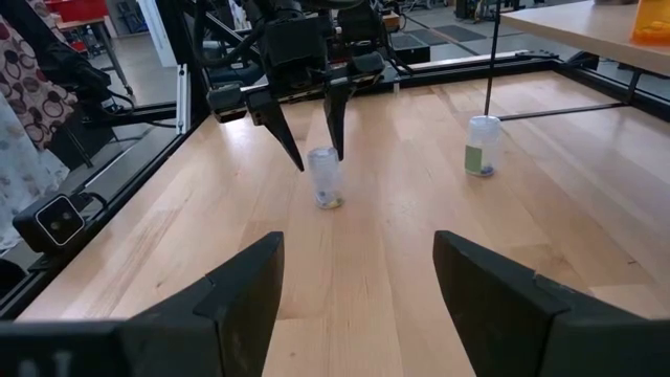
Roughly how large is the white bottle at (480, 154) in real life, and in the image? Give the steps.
Actual size: about 6.5 cm
Edge pixels: (479, 175), (484, 117)
Apparent size = sqrt((484 - 479)^2 + (175 - 117)^2) = 58 px
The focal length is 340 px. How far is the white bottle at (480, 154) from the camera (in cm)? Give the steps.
Distance from the camera = focal length * actual size / apparent size = 340 * 6.5 / 58 = 38.1 cm
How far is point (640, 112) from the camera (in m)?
0.468
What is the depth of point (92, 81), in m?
0.706
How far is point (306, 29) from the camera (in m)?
0.318
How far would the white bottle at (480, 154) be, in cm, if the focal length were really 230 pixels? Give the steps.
Distance from the camera = focal length * actual size / apparent size = 230 * 6.5 / 58 = 25.8 cm
